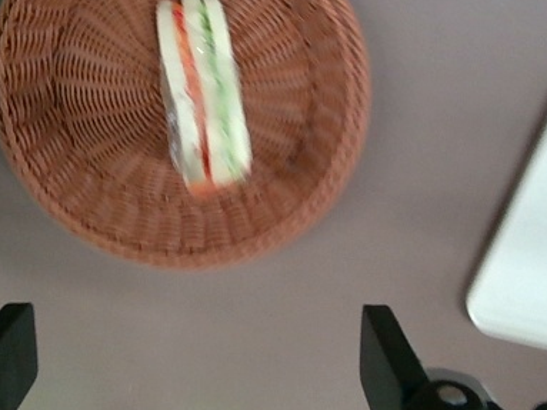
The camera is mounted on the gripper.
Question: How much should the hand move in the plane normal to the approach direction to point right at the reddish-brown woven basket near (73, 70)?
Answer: 13.1 centimeters left and 5.5 centimeters up

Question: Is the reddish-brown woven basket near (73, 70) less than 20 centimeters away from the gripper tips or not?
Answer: no

